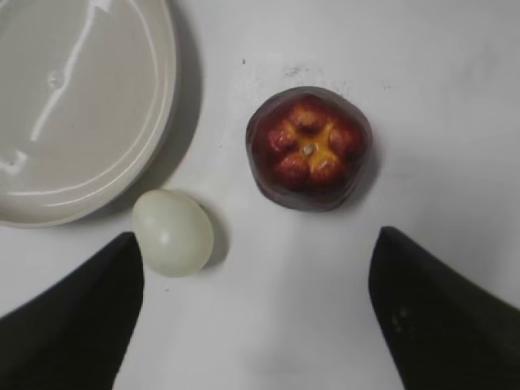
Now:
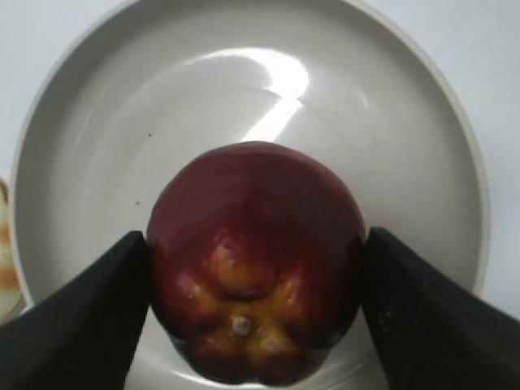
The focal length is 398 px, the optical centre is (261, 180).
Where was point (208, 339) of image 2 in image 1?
moved
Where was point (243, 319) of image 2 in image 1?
moved
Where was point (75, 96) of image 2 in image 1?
out of view
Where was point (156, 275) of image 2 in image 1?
on the gripper
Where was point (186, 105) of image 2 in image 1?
[1, 31]
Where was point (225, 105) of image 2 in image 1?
[22, 20]
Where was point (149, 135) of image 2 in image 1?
out of view
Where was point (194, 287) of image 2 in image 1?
moved
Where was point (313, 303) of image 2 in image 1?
moved
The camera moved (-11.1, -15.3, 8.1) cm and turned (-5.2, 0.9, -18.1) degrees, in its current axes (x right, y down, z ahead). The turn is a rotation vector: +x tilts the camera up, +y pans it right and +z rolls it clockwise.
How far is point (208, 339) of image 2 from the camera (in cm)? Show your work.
In image 1: it moved, so can't triangulate
Depth ≈ 9.7 cm
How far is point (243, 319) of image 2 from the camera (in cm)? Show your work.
In image 1: it moved, so can't triangulate
Depth ≈ 9.5 cm
